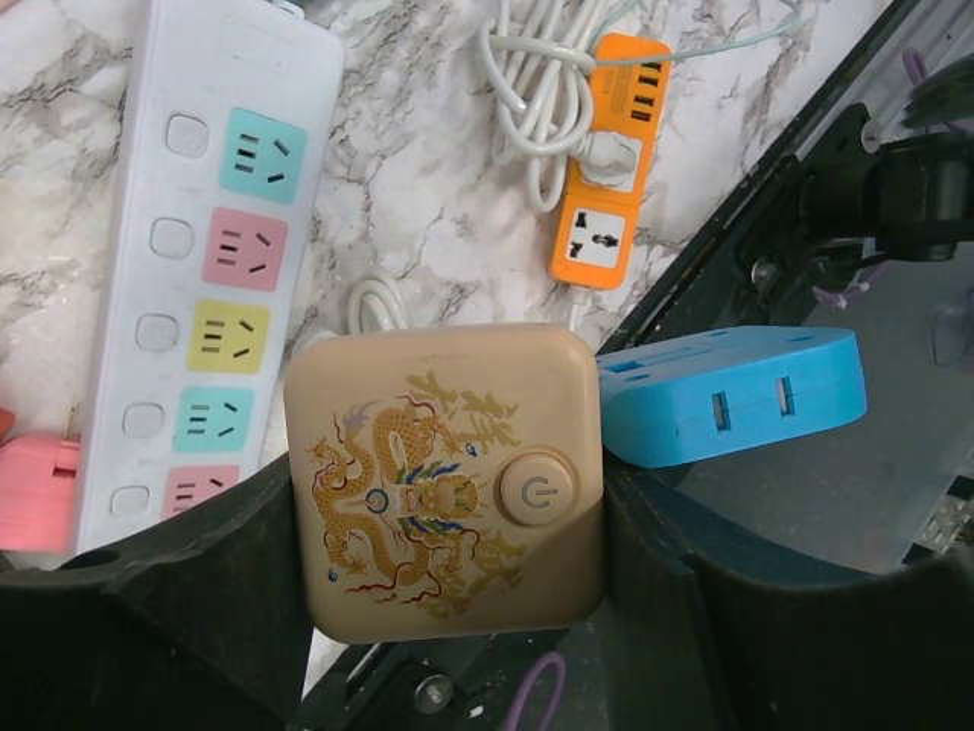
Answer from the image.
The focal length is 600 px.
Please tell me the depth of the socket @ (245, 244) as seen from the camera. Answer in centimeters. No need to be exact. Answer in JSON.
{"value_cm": 27}
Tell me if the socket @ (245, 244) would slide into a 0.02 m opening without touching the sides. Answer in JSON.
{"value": false}
